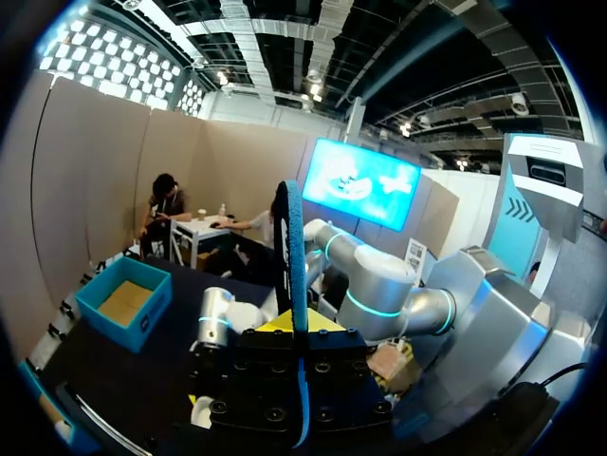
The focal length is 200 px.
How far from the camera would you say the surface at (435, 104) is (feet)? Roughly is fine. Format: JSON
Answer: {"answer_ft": 14}
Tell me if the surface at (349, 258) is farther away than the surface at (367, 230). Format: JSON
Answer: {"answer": false}
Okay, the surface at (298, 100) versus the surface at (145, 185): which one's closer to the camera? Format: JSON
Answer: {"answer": "surface at (145, 185)"}
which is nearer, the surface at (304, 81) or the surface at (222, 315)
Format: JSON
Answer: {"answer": "surface at (222, 315)"}
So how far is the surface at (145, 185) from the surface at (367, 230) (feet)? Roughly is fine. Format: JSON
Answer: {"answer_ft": 9}
